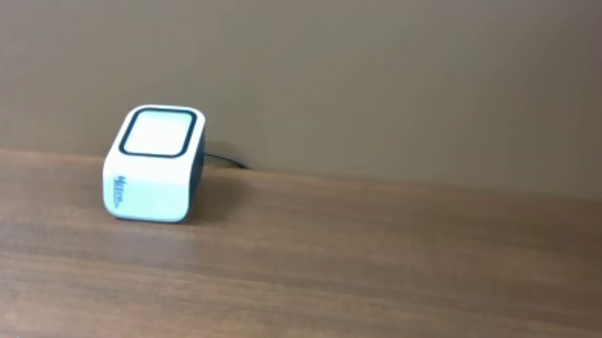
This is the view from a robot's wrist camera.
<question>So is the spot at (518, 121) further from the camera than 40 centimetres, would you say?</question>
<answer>Yes.</answer>
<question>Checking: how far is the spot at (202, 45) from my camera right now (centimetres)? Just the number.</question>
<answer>58.6</answer>
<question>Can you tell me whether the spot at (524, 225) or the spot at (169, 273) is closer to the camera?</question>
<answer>spot at (169, 273)</answer>
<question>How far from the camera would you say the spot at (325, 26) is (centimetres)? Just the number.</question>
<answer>57.0</answer>
